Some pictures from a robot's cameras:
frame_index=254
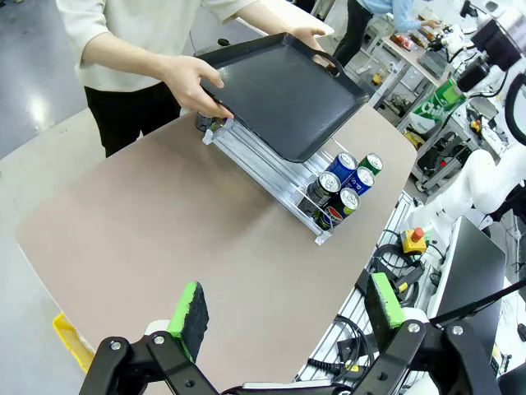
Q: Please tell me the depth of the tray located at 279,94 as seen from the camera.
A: approx. 611 millimeters
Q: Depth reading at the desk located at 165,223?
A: approx. 572 millimeters
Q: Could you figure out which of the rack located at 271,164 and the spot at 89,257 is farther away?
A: the rack located at 271,164
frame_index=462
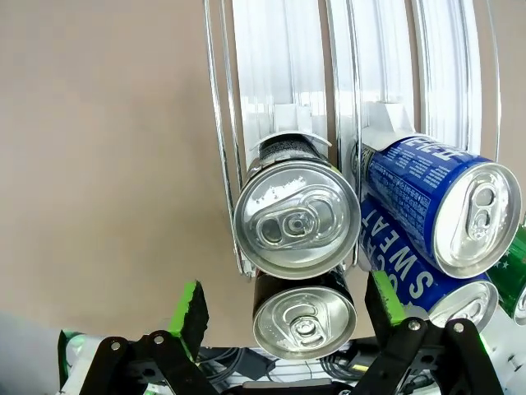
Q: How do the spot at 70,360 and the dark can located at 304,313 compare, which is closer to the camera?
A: the dark can located at 304,313
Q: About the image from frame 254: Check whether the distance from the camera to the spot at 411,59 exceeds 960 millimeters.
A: yes
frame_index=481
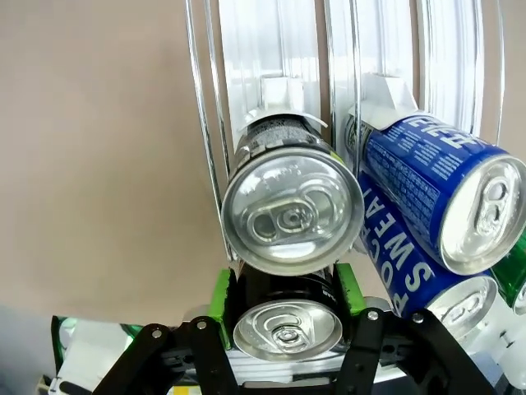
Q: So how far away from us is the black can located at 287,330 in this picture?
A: approx. 118 millimeters
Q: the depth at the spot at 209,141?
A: approx. 218 millimeters
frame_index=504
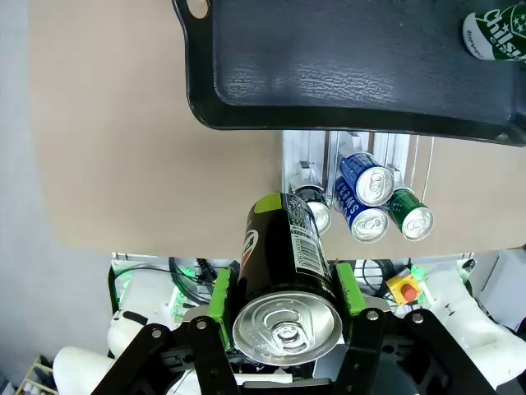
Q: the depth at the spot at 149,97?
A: approx. 446 millimeters
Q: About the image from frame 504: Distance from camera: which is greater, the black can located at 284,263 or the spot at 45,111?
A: the spot at 45,111
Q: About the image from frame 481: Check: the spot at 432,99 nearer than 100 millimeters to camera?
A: no
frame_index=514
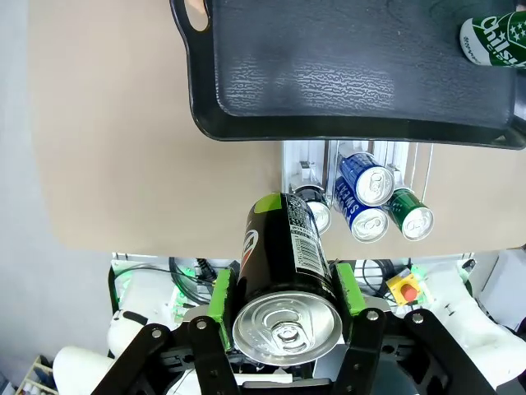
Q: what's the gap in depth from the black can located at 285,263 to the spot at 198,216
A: approx. 395 millimeters
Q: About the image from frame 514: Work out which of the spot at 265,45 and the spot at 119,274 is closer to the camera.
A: the spot at 265,45
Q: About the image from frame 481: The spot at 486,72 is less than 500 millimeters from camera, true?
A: yes
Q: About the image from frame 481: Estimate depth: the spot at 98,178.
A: approx. 230 millimeters
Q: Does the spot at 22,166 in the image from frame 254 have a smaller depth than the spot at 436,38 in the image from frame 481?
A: no
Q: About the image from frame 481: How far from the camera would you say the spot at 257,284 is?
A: approx. 126 millimeters
